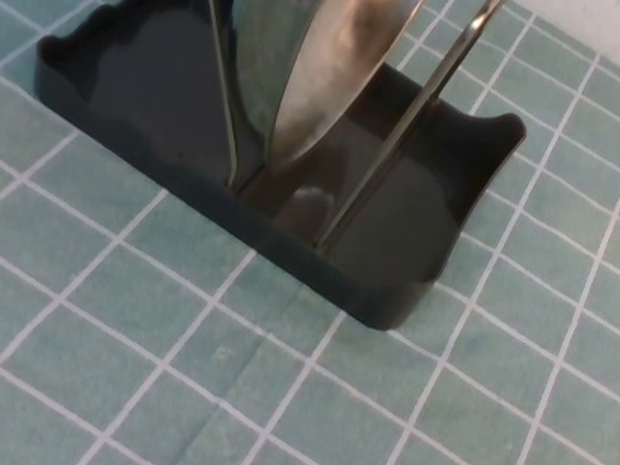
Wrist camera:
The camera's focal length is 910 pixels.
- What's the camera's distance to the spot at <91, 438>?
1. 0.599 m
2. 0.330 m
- 2.
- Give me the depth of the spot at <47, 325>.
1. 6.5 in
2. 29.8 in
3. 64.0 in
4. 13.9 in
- 4.
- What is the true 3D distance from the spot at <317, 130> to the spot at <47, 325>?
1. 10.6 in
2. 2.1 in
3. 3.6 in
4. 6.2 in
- 4.
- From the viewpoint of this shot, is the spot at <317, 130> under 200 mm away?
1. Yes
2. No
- 2.
